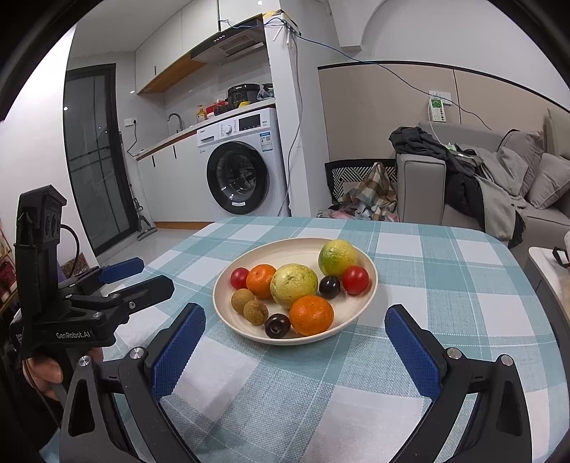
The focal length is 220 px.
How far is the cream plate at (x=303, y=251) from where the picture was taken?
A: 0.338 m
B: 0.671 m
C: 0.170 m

A

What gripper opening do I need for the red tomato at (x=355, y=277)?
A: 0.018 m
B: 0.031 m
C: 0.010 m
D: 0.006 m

B

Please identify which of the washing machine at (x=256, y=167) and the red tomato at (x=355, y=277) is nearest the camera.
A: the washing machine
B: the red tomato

B

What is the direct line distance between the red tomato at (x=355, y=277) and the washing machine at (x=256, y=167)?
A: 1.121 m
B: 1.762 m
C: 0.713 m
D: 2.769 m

A

